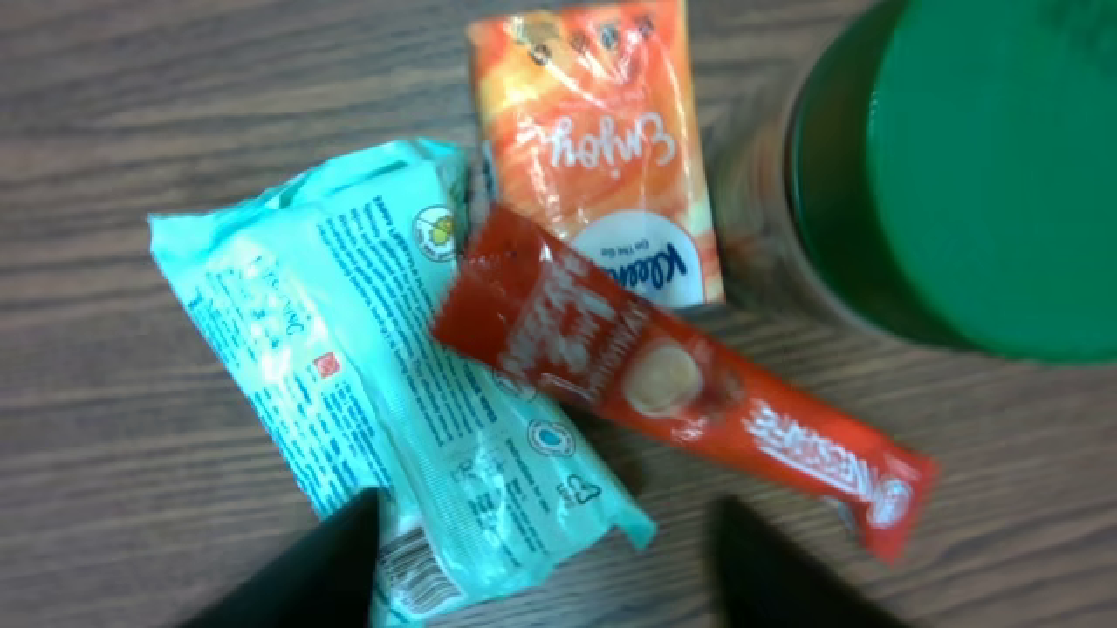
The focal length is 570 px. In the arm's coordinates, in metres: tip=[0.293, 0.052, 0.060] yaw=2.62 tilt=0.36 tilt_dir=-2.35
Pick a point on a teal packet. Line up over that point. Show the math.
Teal packet: pixel (308, 271)
Spot straight below the gripper: (536, 436)
Offset right in the picture ≈ -0.053 m
Offset up in the picture ≈ 0.041 m
Picture right, in the arm's axes = (cos(yaw), sin(yaw)) = (cos(2.62), sin(2.62)) = (-0.867, 0.498)
Picture up, in the arm's axes = (-sin(yaw), cos(yaw)) = (-0.498, -0.867)
Move = offset right * picture right + offset up * picture up = -0.053 * (-0.867, 0.498) + 0.041 * (-0.498, -0.867) = (0.026, -0.062) m
Goal = tip + move = (0.293, 0.052) + (0.026, -0.062) = (0.319, -0.010) m
Distance to move = sqrt(0.026^2 + (-0.062)^2) = 0.067 m
Already lined up (within 0.02 m)? 0.067 >= 0.02, so no
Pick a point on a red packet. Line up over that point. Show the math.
Red packet: pixel (536, 314)
Spot straight below the gripper: (536, 436)
Offset right in the picture ≈ -0.001 m
Offset up in the picture ≈ 0.032 m
Picture right, in the arm's axes = (cos(yaw), sin(yaw)) = (cos(2.62), sin(2.62)) = (-0.867, 0.498)
Picture up, in the arm's axes = (-sin(yaw), cos(yaw)) = (-0.498, -0.867)
Move = offset right * picture right + offset up * picture up = -0.001 * (-0.867, 0.498) + 0.032 * (-0.498, -0.867) = (-0.015, -0.028) m
Goal = tip + move = (0.293, 0.052) + (-0.015, -0.028) = (0.278, 0.024) m
Distance to move = sqrt((-0.015)^2 + (-0.028)^2) = 0.032 m
Already lined up (within 0.02 m)? 0.032 >= 0.02, so no
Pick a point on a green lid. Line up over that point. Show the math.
Green lid: pixel (955, 129)
Spot straight below the gripper: (536, 436)
Offset right in the picture ≈ 0.059 m
Offset up in the picture ≈ 0.063 m
Picture right, in the arm's axes = (cos(yaw), sin(yaw)) = (cos(2.62), sin(2.62)) = (-0.867, 0.498)
Picture up, in the arm's axes = (-sin(yaw), cos(yaw)) = (-0.498, -0.867)
Move = offset right * picture right + offset up * picture up = 0.059 * (-0.867, 0.498) + 0.063 * (-0.498, -0.867) = (-0.083, -0.025) m
Goal = tip + move = (0.293, 0.052) + (-0.083, -0.025) = (0.210, 0.027) m
Distance to move = sqrt((-0.083)^2 + (-0.025)^2) = 0.087 m
Already lined up (within 0.02 m)? 0.087 >= 0.02, so no
